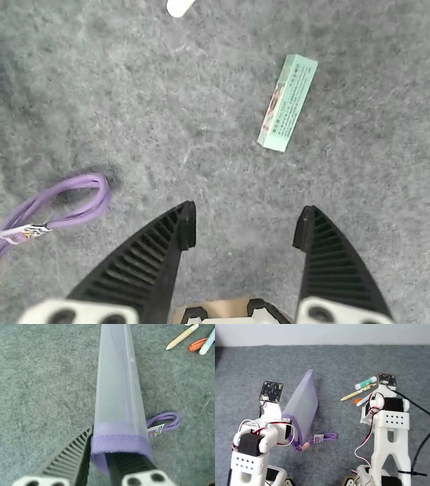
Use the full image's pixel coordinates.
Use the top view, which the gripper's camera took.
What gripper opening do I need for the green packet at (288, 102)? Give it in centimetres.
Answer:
2.1cm
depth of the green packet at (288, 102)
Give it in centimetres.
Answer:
19.2cm
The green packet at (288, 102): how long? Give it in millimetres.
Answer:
60mm
